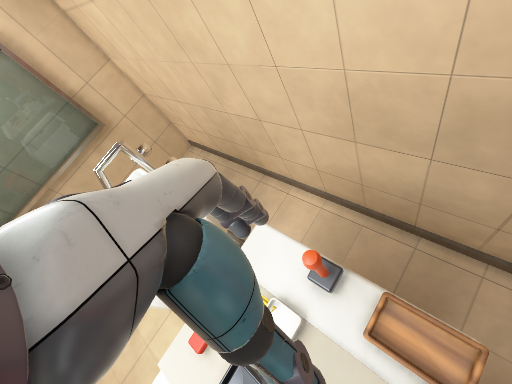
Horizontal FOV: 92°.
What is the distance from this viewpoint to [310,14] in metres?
0.684

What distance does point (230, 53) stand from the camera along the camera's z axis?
3.381 ft

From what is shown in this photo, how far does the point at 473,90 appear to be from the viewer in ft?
1.991

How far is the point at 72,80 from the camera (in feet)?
6.019

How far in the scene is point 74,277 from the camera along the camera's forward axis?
61mm

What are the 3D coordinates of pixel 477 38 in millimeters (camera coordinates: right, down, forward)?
(464, -322, 517)

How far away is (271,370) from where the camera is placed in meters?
0.125

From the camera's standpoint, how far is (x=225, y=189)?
0.174 m

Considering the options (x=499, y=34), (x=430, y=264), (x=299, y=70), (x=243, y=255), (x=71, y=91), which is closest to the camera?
(x=243, y=255)

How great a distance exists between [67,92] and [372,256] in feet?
7.909

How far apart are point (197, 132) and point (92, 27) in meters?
1.007

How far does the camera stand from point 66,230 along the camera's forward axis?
0.066 m

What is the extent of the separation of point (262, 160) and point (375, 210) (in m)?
0.871

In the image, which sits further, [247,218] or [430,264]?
[430,264]

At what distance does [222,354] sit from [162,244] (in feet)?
0.211

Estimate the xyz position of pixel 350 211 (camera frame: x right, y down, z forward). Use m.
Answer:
(0.636, 0.131, 1.658)

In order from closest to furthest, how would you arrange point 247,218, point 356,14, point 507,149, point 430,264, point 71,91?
point 247,218 < point 356,14 < point 507,149 < point 430,264 < point 71,91

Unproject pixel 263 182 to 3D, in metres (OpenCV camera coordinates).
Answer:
(0.064, -0.081, 2.093)

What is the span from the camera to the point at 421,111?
741mm

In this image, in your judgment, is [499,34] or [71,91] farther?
[71,91]

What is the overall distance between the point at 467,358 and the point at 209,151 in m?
2.372

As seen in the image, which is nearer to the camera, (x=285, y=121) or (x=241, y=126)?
(x=285, y=121)

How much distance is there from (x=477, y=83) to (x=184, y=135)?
2486 mm
